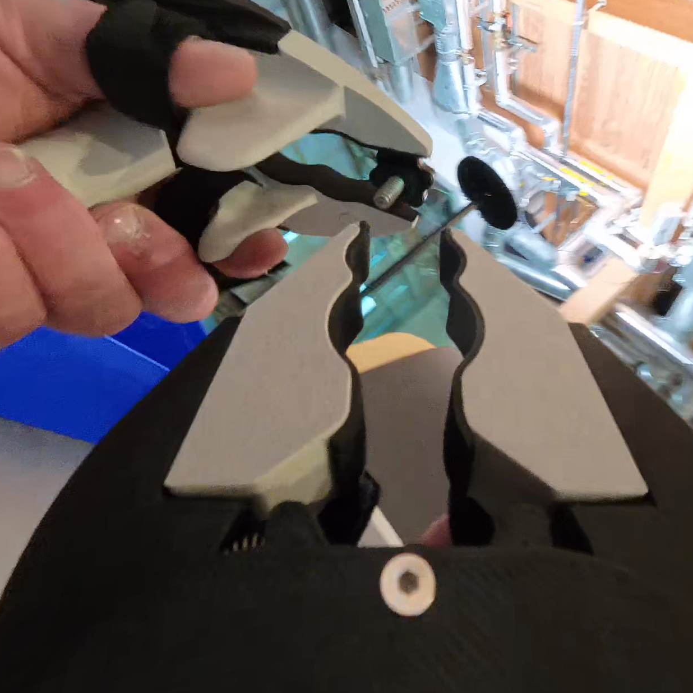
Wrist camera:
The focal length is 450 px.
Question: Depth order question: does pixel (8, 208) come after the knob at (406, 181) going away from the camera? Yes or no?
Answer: no

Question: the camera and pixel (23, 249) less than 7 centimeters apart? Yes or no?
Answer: no

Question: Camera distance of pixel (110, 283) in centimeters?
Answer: 13.7

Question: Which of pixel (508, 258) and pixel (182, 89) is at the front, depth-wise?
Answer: pixel (182, 89)

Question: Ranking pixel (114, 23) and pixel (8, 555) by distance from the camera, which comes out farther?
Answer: pixel (8, 555)

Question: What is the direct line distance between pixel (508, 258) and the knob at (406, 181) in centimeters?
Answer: 405.7

